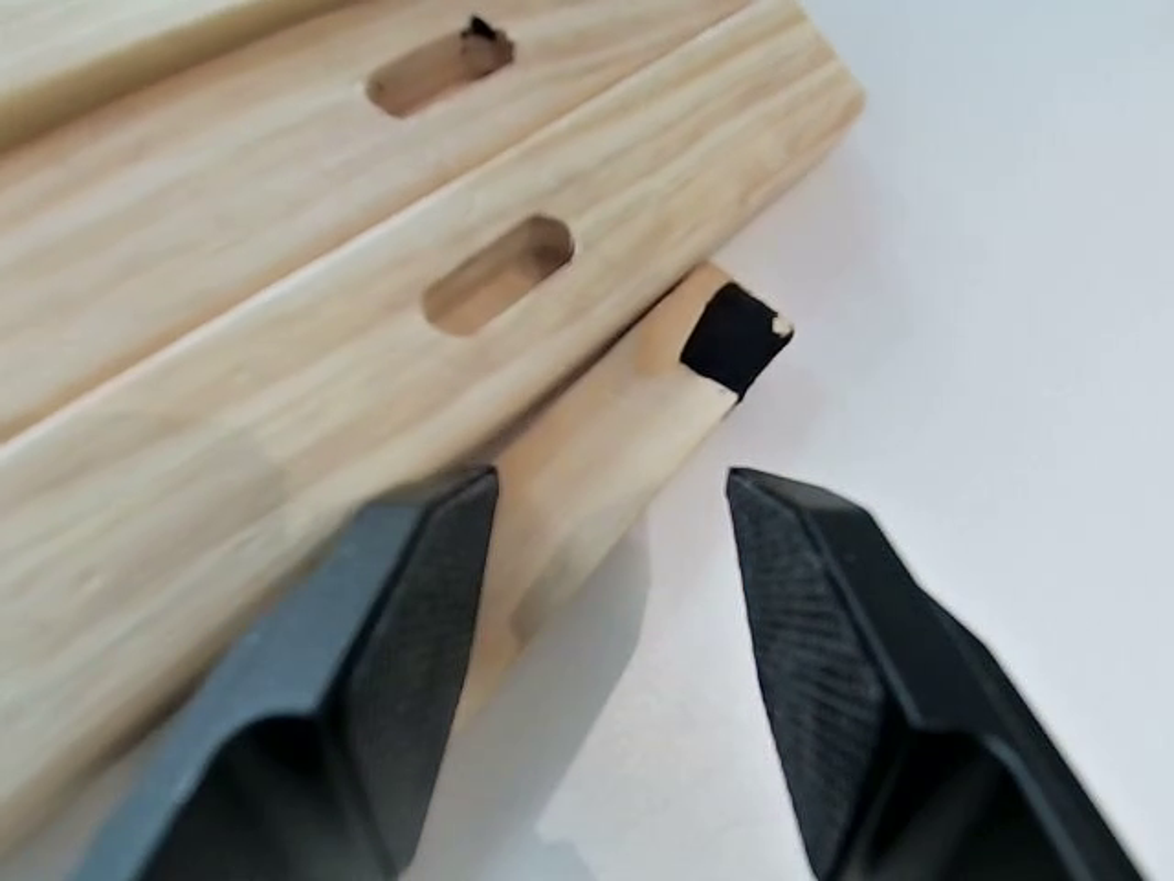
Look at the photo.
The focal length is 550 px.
> How wide does the black end cap measure? Write numbers in words.
Sixteen millimetres
